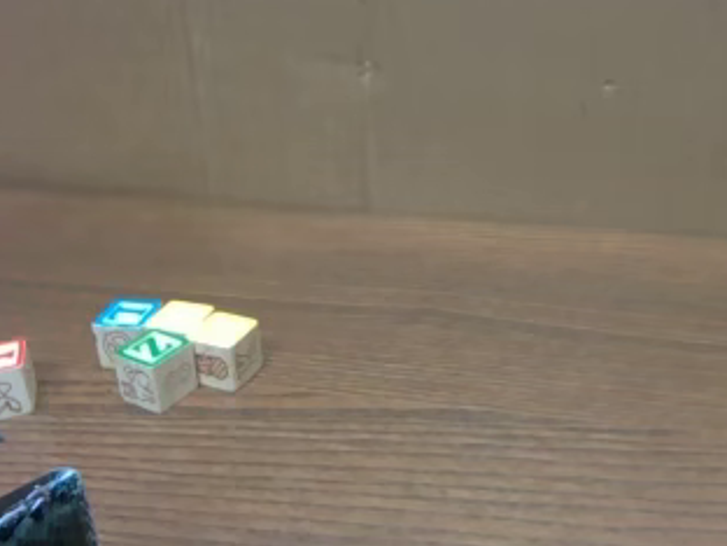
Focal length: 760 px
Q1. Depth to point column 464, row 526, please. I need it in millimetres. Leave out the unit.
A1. 340

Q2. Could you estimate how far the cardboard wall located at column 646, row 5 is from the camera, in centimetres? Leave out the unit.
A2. 51.9

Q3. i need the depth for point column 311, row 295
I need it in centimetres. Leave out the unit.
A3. 53.2

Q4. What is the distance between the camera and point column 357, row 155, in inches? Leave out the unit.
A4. 25.1

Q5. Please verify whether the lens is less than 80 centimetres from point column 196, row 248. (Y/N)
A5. Y

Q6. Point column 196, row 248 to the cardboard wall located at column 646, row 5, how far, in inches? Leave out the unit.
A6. 15.2

